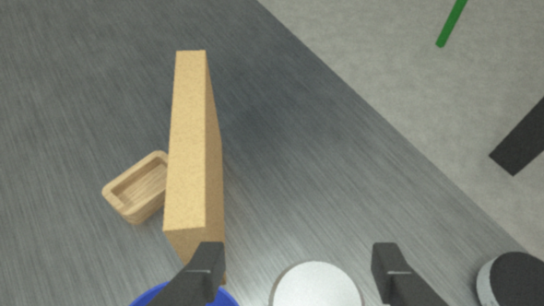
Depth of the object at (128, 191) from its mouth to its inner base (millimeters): 17
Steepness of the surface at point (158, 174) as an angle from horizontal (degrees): 0
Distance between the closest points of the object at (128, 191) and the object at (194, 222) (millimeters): 15
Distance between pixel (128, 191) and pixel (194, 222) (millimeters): 213
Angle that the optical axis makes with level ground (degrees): 53
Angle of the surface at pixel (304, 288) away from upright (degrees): 90
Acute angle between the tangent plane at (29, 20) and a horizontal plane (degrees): 0
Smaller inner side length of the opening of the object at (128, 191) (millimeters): 36
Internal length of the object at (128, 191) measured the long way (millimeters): 67
